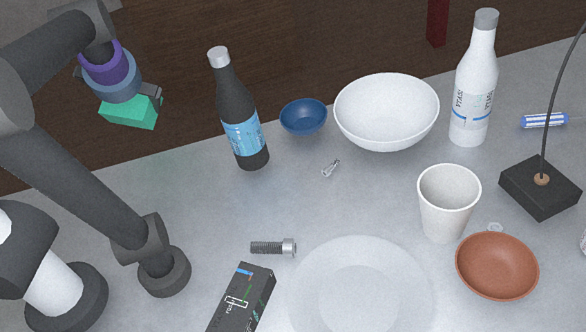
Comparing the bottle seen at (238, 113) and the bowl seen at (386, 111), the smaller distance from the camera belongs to the bottle.
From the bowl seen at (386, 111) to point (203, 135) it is 1343 mm.
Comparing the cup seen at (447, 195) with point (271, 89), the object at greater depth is point (271, 89).
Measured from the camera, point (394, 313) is 599 mm away.
